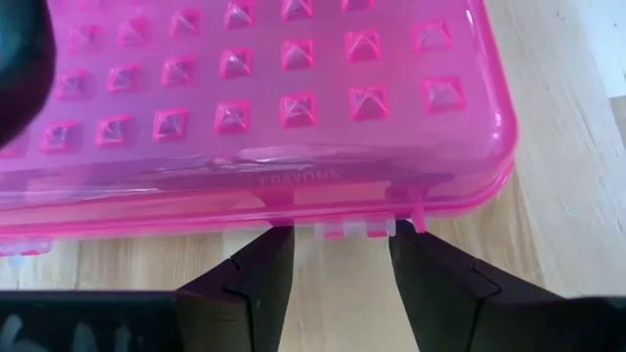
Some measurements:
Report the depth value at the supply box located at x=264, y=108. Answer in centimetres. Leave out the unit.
8.6
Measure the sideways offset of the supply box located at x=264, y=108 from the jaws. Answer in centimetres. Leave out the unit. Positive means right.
-2.4
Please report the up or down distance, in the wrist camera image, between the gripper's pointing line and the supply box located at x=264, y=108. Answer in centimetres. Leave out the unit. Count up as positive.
+4.4
